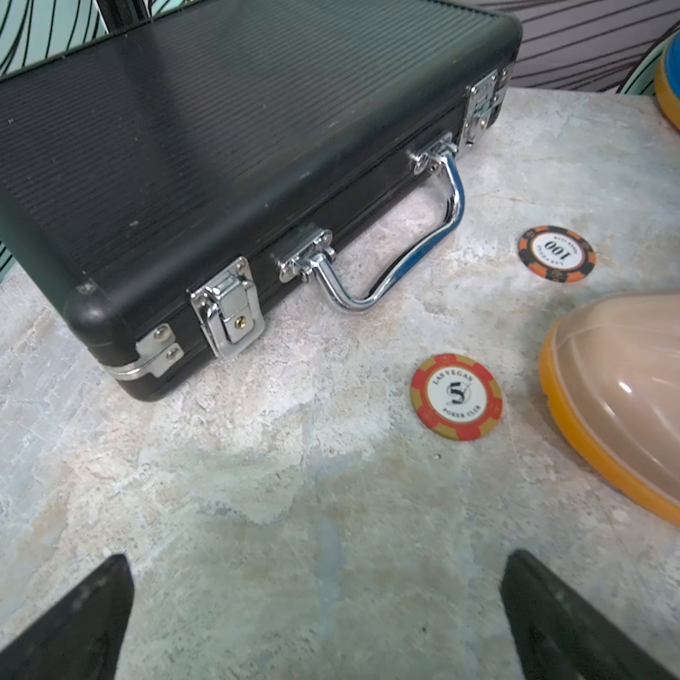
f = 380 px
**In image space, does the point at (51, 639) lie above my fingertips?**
no

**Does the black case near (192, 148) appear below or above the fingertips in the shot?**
above

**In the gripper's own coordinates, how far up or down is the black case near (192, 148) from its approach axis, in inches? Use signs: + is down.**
-3.3

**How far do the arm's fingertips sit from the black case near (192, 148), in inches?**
6.8

